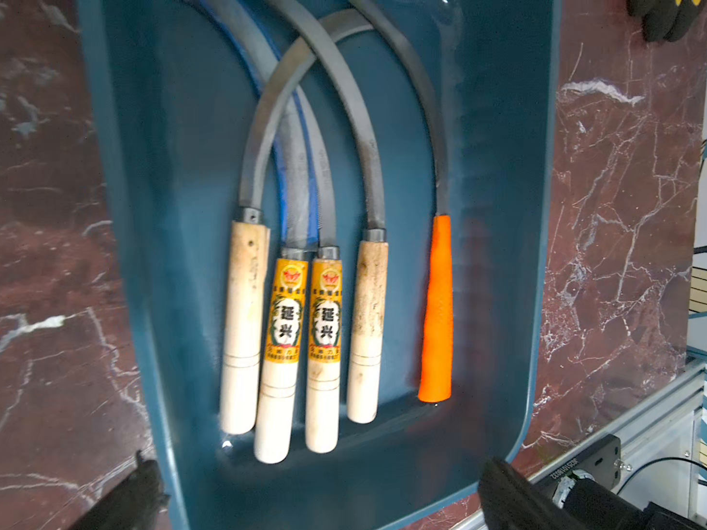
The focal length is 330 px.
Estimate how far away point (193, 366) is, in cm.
20.3
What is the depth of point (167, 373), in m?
0.155
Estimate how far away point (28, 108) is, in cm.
16.9
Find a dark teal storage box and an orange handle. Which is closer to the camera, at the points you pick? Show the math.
Dark teal storage box: at (260, 520), depth ≈ 20.6 cm
Orange handle: at (440, 302), depth ≈ 26.8 cm
Compare the depths: 20.6 < 26.8
Closer: dark teal storage box
